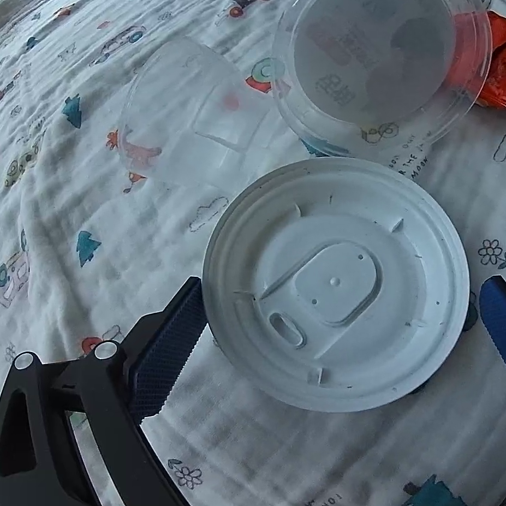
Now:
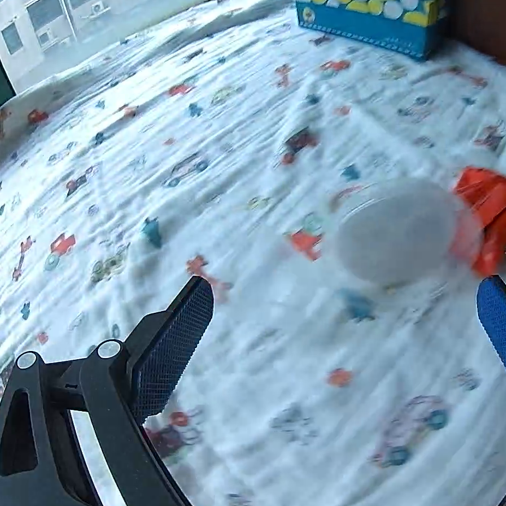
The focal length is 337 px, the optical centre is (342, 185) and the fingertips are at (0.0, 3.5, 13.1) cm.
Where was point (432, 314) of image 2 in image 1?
[433, 164]
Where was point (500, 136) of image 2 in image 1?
out of view
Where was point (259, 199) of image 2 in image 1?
[199, 55]
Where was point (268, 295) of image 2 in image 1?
[206, 156]
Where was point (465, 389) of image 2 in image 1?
[494, 268]
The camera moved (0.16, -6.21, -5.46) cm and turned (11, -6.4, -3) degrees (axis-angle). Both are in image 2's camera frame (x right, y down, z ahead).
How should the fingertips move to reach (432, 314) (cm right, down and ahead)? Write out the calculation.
Match in image 1: (433, 164)
Lens distortion: too large to triangulate
Depth by eye: about 20.5 cm
Right of the camera: about 5.9 cm
Down from the camera: about 8.5 cm
From the fingertips = (right, down, depth) - fingertips = (5.9, 8.5, 20.5) - (0.0, 3.5, 13.1) = (5.9, 5.0, 7.4) cm
Between the fingers? no
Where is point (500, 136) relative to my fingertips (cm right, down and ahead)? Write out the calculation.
Match in image 1: out of view, so can't triangulate
Depth by eye: about 31.2 cm
Right of the camera: about 16.0 cm
Down from the camera: about -5.0 cm
From the fingertips = (right, down, depth) - fingertips = (16.0, -5.0, 31.2) - (0.0, 3.5, 13.1) = (16.0, -8.5, 18.1) cm
Between the fingers? no
